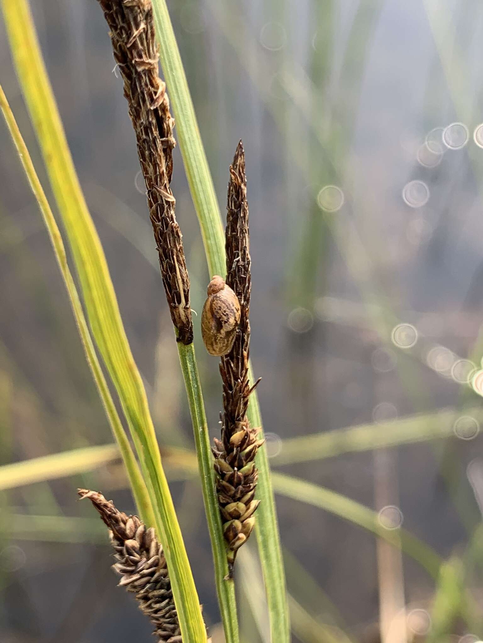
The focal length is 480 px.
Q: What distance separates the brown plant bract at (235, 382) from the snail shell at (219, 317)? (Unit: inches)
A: 0.3 in.
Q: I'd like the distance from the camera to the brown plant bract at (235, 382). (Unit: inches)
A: 2.2 in.
